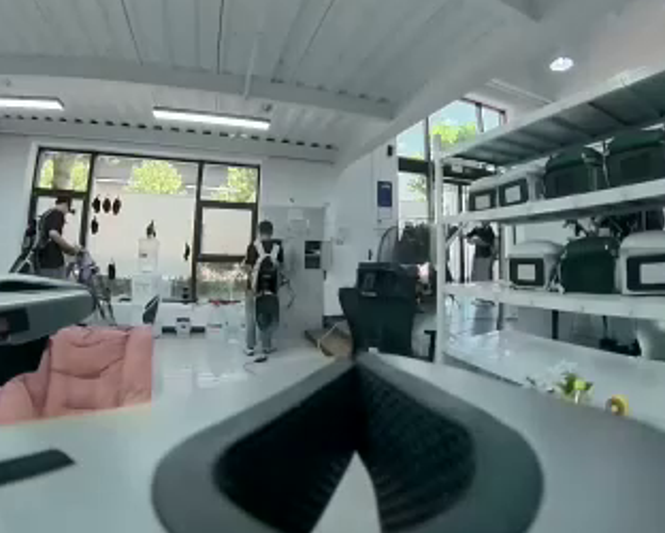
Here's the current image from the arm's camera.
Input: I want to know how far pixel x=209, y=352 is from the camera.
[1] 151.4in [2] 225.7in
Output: [1]
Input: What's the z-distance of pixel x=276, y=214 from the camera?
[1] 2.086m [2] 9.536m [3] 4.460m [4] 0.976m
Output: [3]
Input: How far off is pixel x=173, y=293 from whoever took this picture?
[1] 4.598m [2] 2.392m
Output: [1]
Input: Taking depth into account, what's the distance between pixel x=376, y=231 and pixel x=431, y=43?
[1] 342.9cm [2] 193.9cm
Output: [1]
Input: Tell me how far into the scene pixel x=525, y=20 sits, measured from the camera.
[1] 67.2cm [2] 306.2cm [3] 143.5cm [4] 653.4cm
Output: [3]
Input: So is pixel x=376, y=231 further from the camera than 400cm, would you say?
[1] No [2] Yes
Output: [2]
